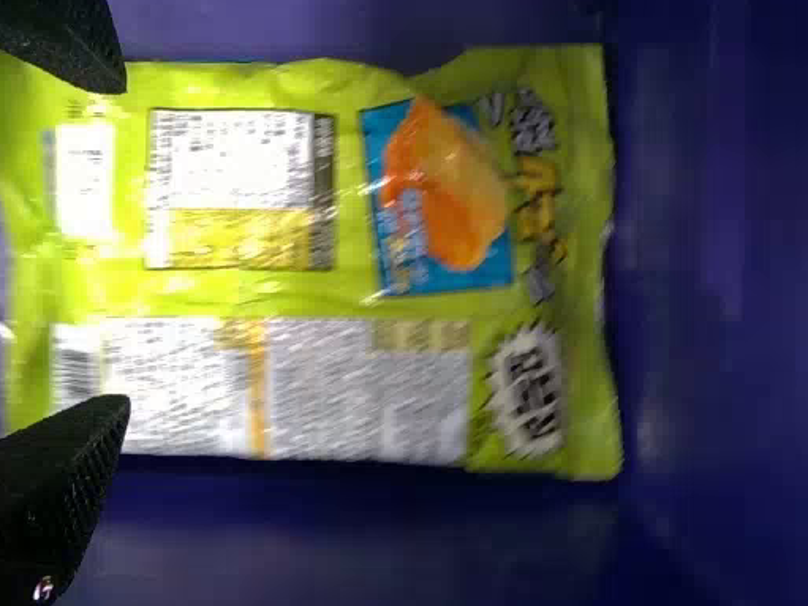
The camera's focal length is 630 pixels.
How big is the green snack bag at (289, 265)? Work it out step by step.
Real size ≈ 23.3 cm
Edge pixels: (10, 269), (604, 262)
Size in the image = √((604 - 10)² + (269 - 262)²) = 594 px
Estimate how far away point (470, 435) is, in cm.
22.7
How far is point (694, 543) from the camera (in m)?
0.196
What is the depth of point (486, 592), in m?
0.209
